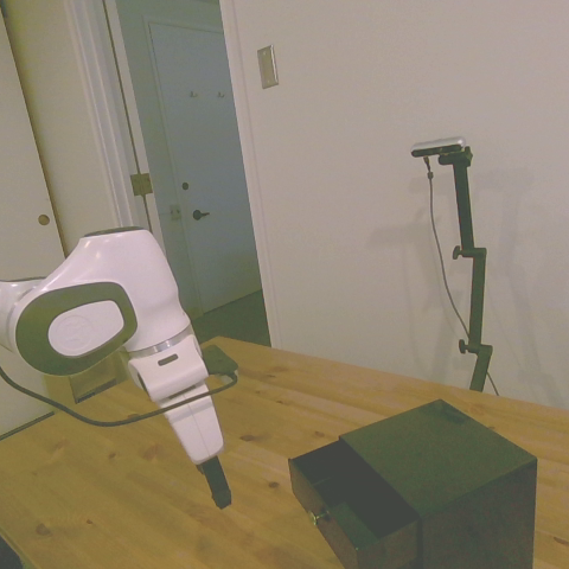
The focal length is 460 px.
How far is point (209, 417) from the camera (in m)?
0.48
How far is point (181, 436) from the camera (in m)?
0.47
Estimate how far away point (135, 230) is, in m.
0.49
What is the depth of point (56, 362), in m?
0.43
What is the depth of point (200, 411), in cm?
47.5
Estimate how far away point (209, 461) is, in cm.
52.3
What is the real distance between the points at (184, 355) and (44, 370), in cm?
13.4
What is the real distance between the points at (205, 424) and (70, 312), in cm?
17.3
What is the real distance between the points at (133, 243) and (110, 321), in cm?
8.6
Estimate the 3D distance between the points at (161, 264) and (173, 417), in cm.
16.2
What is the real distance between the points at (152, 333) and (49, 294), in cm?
11.0
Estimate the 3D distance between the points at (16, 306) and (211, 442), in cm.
23.6
